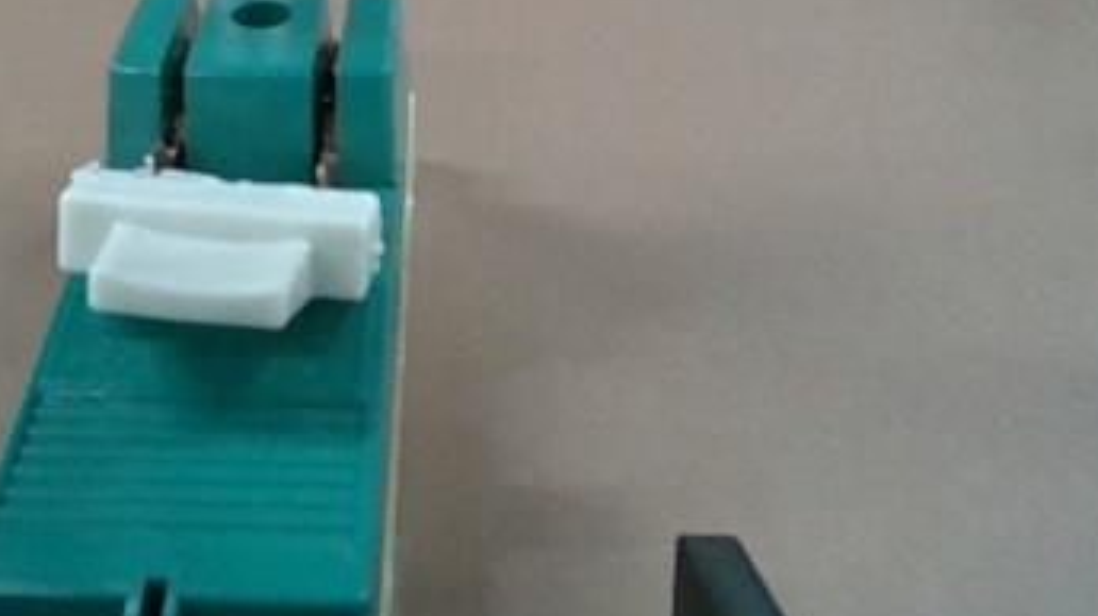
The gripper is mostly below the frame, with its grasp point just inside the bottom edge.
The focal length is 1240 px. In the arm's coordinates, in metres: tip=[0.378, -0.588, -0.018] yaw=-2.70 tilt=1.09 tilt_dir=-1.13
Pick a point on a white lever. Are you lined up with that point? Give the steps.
White lever: pixel (221, 247)
Spot straight below the gripper: (312, 609)
Error right in the image ~ -0.008 m
Error up in the image ~ 0.009 m
Image right, in the arm's axes = (cos(yaw), sin(yaw)) = (cos(-2.70), sin(-2.70)) = (-0.904, -0.427)
Image up, in the arm's axes = (-sin(yaw), cos(yaw)) = (0.427, -0.904)
Move = error right * image right + error up * image up = -0.008 * (-0.904, -0.427) + 0.009 * (0.427, -0.904) = (0.011, -0.005) m
Target = tip + move = (0.378, -0.588) + (0.011, -0.005) = (0.389, -0.593) m
Distance to move = sqrt(0.011**2 + (-0.005)**2) = 0.012 m
Lined up (within 0.02 m)? 0.012 < 0.02, so yes
